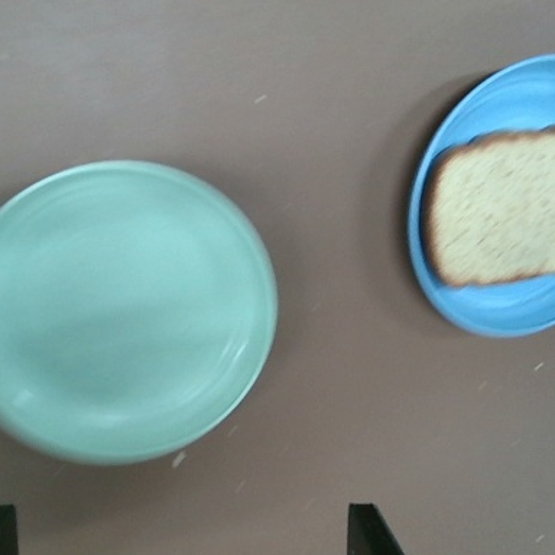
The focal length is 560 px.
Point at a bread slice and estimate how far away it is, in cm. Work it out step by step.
Location: (512, 195)
Edge pixels: (507, 132), (531, 276)
Size in the image = √((531 - 507)² + (276 - 132)²) = 146 px
Physical size ≈ 10.9 cm
Distance from the camera = focal length × physical size / size in the image = 560 × 10.9 / 146 = 41.8 cm
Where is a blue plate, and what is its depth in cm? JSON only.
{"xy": [551, 88], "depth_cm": 39.0}
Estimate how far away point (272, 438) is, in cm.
43.7
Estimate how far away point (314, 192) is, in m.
0.384
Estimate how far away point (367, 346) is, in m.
0.430
